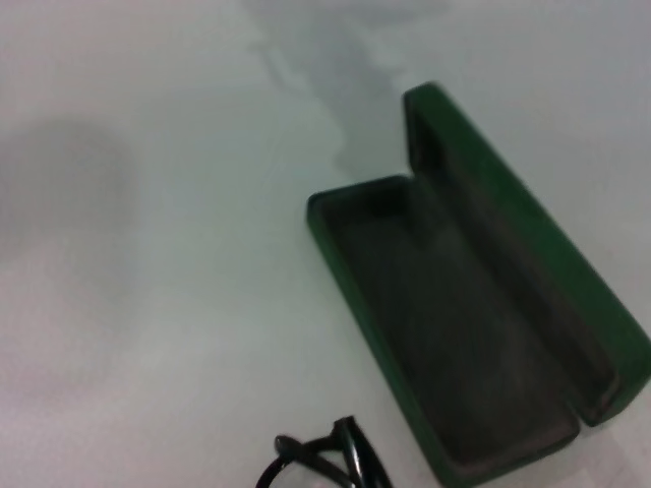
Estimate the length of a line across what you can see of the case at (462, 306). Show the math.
True size ≈ 16.0 cm
Endpoints: (364, 182), (570, 442)
Size in the image = √((570 − 364)² + (442 − 182)²) = 332 px
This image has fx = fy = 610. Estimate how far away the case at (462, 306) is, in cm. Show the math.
Depth = focal length × true size ÷ size in the image = 610 × 16.0 ÷ 332 = 29.4 cm
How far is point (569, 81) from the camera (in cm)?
42.1
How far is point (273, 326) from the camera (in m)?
0.294
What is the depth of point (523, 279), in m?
0.268
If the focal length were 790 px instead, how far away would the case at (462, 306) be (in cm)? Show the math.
Depth = focal length × true size ÷ size in the image = 790 × 16.0 ÷ 332 = 38.1 cm
